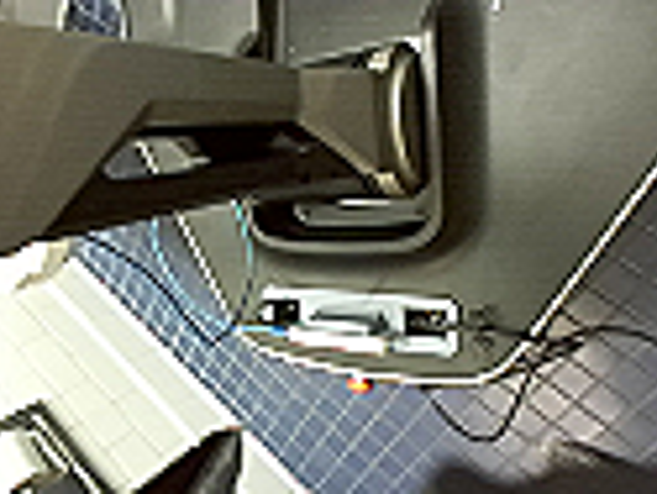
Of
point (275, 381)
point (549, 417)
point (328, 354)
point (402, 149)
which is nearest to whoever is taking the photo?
point (402, 149)

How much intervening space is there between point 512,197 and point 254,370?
80.8 centimetres

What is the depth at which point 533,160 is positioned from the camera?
37.8cm

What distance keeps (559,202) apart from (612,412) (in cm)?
51.0

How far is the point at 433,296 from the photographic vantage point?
0.43 meters

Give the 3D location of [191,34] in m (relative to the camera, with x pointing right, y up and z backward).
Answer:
(-0.162, 0.253, -0.538)

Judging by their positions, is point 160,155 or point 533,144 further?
point 160,155

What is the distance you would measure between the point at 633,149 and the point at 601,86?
52 millimetres

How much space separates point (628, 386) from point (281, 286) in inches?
21.72

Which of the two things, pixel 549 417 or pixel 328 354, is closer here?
pixel 328 354

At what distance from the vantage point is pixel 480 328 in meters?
0.41

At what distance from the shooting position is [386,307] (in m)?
0.46

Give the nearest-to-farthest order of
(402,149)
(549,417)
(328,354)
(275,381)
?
1. (402,149)
2. (328,354)
3. (549,417)
4. (275,381)

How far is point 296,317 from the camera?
50.6cm

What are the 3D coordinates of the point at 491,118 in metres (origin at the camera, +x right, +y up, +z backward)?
(0.135, 0.107, -0.387)

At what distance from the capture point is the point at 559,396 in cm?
74.5

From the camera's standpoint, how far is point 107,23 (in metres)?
0.99

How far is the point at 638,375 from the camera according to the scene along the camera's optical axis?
0.69 metres

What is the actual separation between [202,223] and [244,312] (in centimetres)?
12.2

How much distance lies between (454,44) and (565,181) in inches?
5.68

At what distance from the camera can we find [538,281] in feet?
1.28

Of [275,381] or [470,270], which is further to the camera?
[275,381]

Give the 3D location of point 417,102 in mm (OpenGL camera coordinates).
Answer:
(72, 118, -378)
